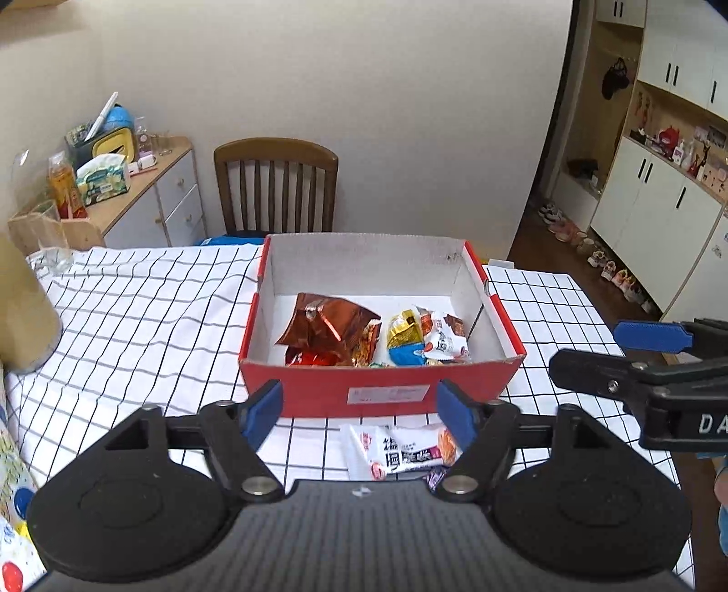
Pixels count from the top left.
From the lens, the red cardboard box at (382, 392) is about 0.325 m away.
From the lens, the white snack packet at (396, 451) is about 0.303 m away.
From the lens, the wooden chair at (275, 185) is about 1.133 m away.
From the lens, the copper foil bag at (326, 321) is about 0.336 m away.
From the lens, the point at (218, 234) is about 1.261 m away.
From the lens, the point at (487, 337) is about 0.392 m away.
